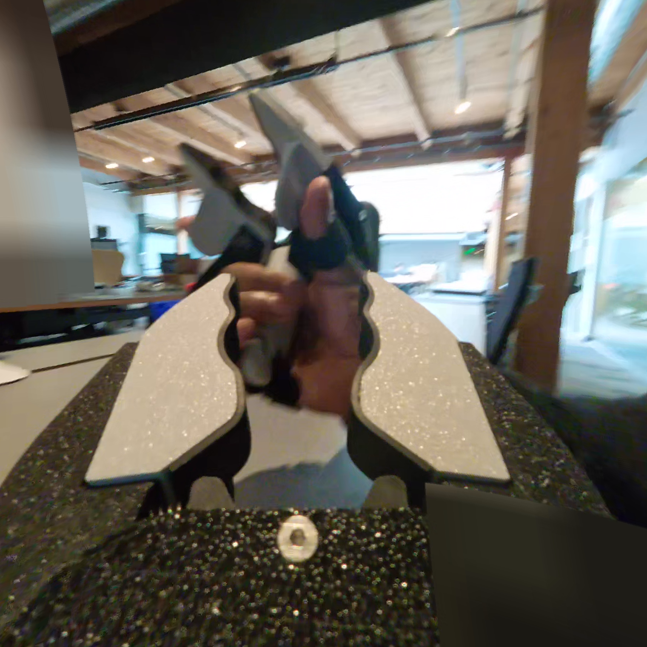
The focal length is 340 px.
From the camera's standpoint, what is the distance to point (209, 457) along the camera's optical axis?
6.7cm

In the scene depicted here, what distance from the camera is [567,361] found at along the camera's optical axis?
13.306 feet

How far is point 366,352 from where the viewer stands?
0.10 m

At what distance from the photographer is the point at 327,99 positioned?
182.01 inches

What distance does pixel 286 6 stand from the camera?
203.8cm

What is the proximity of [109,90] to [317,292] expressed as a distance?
3.81m

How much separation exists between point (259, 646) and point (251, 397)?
15.94 inches

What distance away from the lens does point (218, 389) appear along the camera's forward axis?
0.08 metres

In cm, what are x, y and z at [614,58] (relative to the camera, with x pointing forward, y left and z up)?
(391.4, -319.9, 296.5)

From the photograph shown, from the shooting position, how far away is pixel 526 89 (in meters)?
4.19

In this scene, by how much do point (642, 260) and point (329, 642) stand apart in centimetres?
542.9

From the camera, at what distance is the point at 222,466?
0.233ft

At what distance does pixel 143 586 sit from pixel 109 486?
0.067 ft

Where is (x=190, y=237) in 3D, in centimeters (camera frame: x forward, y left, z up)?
(21.6, 8.9, 5.7)

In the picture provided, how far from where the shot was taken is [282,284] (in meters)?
0.20

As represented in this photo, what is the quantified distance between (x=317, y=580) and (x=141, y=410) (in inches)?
1.88

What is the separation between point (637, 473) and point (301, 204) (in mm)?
255

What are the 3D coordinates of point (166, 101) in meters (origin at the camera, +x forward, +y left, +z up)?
(4.359, 2.177, 3.027)
